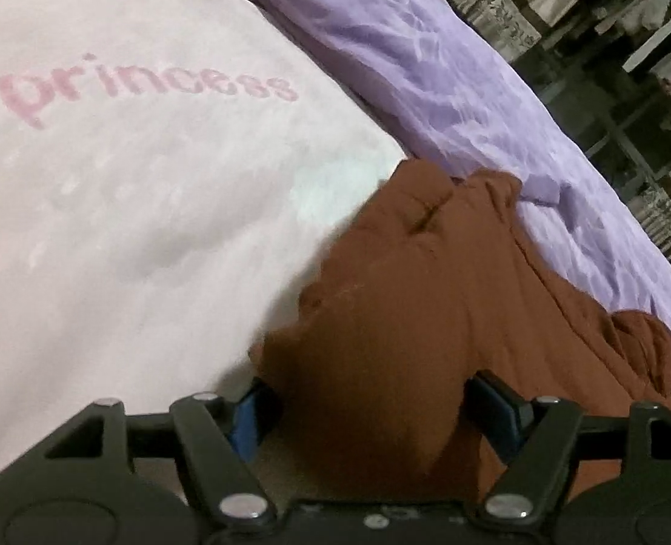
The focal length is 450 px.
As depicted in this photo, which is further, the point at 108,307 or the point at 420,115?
the point at 420,115

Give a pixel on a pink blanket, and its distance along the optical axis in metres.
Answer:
(65, 175), 0.144 metres

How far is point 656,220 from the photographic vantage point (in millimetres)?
2007

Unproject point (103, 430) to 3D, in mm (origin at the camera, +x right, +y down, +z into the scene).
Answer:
(-52, 34, 85)

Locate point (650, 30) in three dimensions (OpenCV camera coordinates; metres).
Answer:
(1.950, -1.544, 2.020)

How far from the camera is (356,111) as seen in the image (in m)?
0.359

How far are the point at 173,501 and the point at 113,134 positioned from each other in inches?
6.38

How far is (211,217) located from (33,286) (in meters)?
0.085

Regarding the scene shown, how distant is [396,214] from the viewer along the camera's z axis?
0.205m

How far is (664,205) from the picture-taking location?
6.440 feet

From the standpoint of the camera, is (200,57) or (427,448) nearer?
(427,448)

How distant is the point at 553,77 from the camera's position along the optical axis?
114.00 inches

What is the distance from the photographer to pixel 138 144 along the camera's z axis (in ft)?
0.587

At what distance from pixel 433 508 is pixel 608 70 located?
346.7 cm

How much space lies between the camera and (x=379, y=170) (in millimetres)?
320

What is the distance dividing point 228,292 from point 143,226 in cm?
4.1

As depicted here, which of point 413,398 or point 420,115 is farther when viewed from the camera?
point 420,115

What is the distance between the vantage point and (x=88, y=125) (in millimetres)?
164
